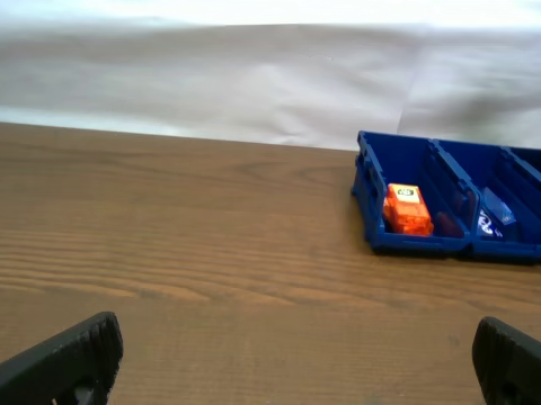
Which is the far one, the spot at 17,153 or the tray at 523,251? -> spot at 17,153
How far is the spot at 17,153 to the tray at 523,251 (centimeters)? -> 66
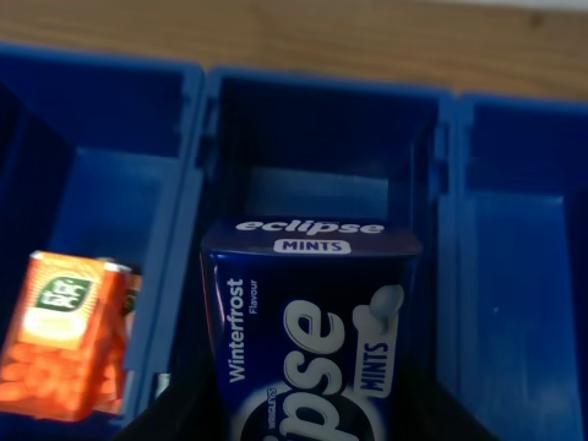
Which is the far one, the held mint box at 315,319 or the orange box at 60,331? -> orange box
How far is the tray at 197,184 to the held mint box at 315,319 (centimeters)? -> 9
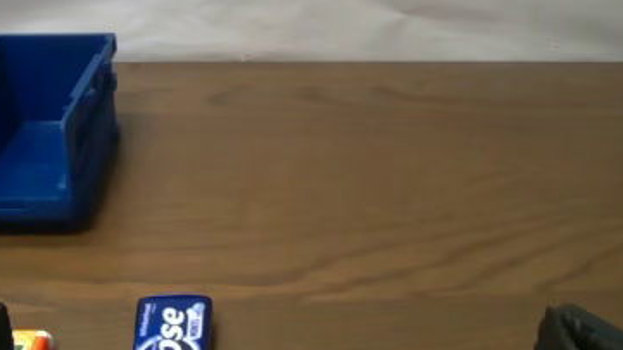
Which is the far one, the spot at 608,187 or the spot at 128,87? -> spot at 128,87
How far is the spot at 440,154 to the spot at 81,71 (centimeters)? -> 31
